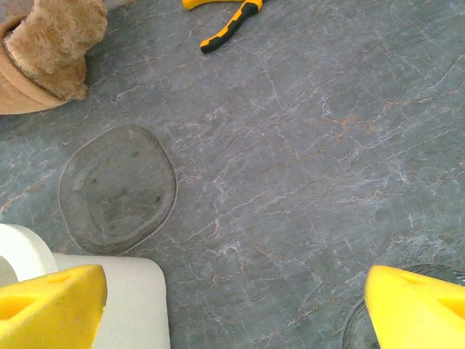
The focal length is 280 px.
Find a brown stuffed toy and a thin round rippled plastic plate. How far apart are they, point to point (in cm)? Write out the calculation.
Brown stuffed toy: pixel (44, 47), depth ≈ 29.8 cm
Thin round rippled plastic plate: pixel (118, 185), depth ≈ 34.1 cm
Offset in the image plane ≈ 16.1 cm
Depth offset = 34.1 - 29.8 = 4.3 cm
Total distance = √(offset in the image plane² + depth offset²) = √(16.1² + 4.3²) = 16.7 cm
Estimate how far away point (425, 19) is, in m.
0.313
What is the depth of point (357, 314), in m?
0.257
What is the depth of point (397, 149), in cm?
28.6
